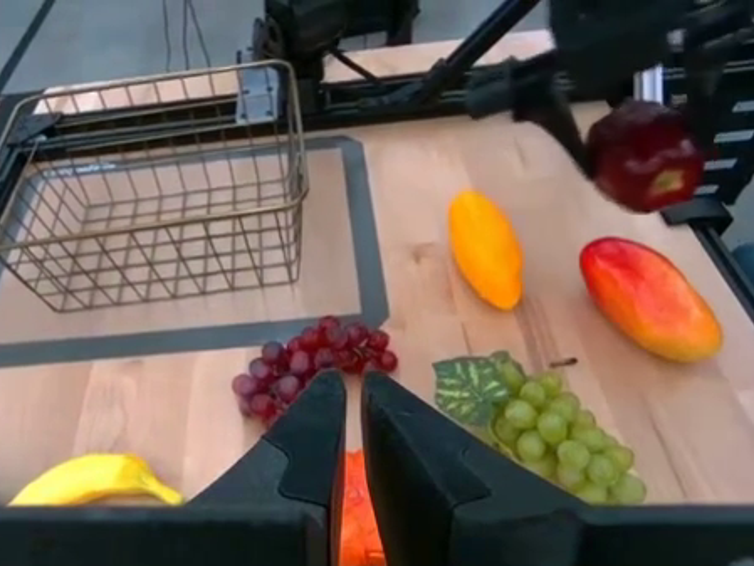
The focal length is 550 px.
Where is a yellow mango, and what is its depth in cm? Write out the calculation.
Position in the image: (484, 251)
Edge pixels: (471, 191), (501, 310)
Span in the image = sqrt((501 - 471)^2 + (310 - 191)^2) = 123 px
Actual span: about 11.0 cm
Depth = focal length * actual span / span in the image = 550 * 11.0 / 123 = 49.2 cm
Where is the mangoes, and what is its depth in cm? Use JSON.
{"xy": [645, 155], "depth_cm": 33.9}
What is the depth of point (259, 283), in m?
0.521
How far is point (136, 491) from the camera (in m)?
0.394
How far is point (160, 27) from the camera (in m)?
2.798
